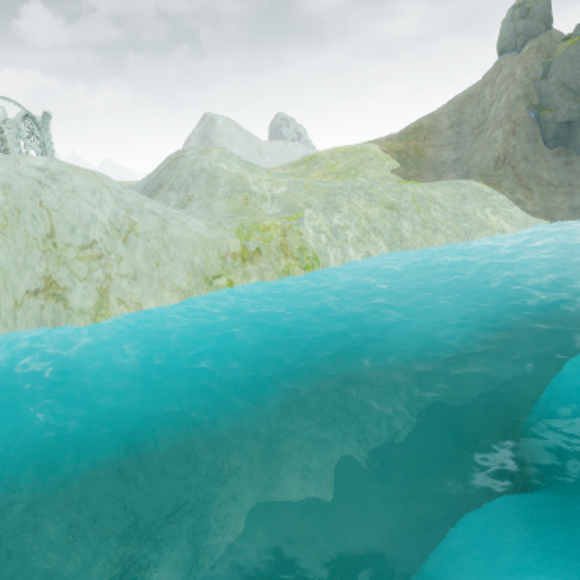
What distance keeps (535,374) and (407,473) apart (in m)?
9.83

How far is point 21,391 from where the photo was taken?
2289cm

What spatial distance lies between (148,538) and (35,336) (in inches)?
452

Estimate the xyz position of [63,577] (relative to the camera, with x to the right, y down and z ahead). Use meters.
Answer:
(-7.71, 9.73, 17.42)

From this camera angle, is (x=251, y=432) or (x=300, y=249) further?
(x=300, y=249)

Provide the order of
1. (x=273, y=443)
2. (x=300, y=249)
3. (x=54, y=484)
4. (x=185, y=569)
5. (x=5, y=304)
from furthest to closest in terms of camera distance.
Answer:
1. (x=300, y=249)
2. (x=5, y=304)
3. (x=273, y=443)
4. (x=54, y=484)
5. (x=185, y=569)

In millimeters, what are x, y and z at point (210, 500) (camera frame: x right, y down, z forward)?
(-3075, 8009, 19676)

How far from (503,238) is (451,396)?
13531 millimetres

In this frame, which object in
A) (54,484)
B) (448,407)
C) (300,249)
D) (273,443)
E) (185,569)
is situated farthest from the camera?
(300,249)

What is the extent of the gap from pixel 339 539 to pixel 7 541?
39.6ft

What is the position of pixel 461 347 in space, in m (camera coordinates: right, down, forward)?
(9.21, 3.02, 27.74)

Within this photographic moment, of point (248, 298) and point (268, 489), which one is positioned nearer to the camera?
point (268, 489)

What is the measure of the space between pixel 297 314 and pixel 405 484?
9.97 m

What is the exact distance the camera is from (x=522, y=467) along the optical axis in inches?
726

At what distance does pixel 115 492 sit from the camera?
789 inches

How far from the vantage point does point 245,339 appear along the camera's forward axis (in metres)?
25.7

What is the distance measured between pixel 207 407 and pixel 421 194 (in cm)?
2243

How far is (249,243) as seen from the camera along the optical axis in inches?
1198

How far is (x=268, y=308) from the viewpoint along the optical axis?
27.9 m

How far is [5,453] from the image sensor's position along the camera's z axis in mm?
19599

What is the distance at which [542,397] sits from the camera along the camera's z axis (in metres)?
19.9

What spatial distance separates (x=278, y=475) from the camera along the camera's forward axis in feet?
68.3

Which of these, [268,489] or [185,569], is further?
[268,489]
